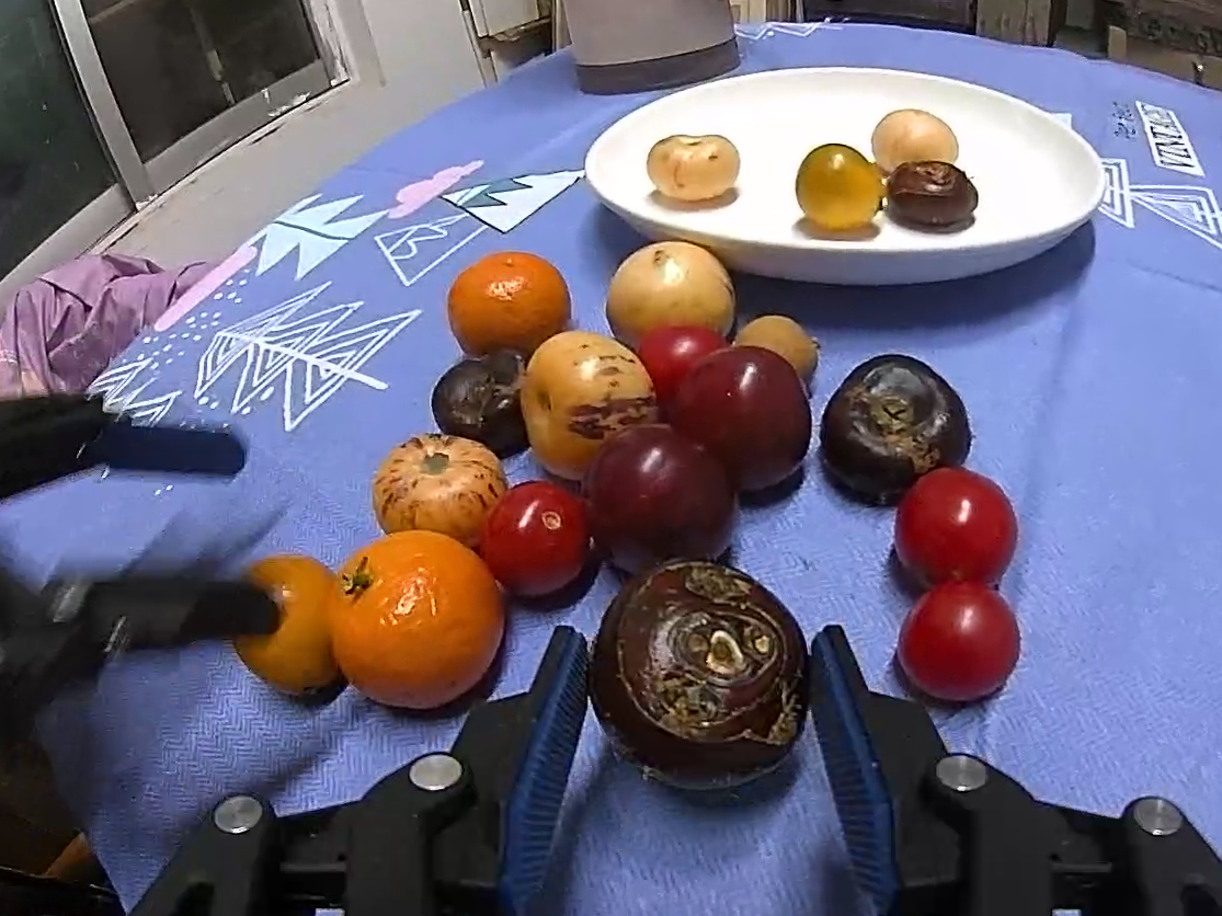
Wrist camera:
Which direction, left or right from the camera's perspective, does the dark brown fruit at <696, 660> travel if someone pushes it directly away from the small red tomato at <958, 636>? left
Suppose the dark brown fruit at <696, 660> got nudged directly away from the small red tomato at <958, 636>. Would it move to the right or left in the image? left
